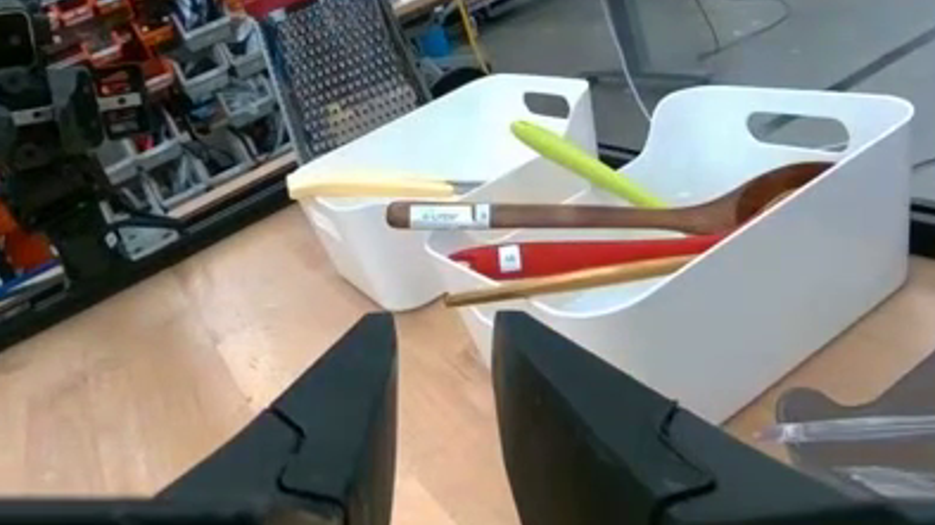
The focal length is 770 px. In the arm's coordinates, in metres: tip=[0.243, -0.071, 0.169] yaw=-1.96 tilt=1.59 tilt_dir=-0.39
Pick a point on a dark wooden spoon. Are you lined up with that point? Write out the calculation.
Dark wooden spoon: pixel (713, 217)
Going straight down, the gripper lands: below the picture
Offset right in the picture ≈ 0.118 m
Offset up in the picture ≈ 0.250 m
Picture right, in the arm's axes = (cos(yaw), sin(yaw)) = (cos(-1.96), sin(-1.96)) = (-0.379, -0.925)
Picture up, in the arm's axes = (-sin(yaw), cos(yaw)) = (0.925, -0.379)
Move = offset right × picture right + offset up × picture up = 0.118 × (-0.379, -0.925) + 0.250 × (0.925, -0.379) = (0.187, -0.204) m
New position = tip + move = (0.243, -0.071) + (0.187, -0.204) = (0.430, -0.275) m
Length of the move = √(0.187² + (-0.204)²) = 0.277 m
Lined up (within 0.02 m)? 0.277 ≥ 0.02, so no
